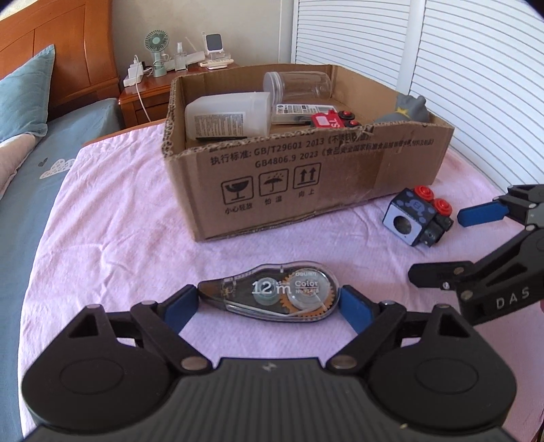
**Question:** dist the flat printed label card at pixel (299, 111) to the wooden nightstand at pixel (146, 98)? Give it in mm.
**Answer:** 667

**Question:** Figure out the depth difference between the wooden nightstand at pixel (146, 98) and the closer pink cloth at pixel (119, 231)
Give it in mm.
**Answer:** 503

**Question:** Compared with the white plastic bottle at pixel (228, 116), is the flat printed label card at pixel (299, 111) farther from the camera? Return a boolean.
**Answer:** True

